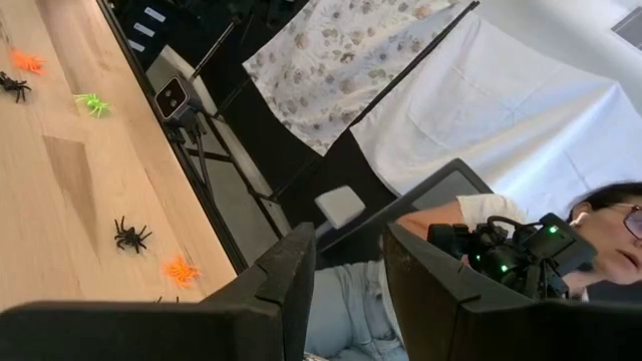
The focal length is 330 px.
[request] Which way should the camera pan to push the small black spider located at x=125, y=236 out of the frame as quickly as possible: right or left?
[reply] right
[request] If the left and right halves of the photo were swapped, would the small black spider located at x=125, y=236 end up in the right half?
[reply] yes
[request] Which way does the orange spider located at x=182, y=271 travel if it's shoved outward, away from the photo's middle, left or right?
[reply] left
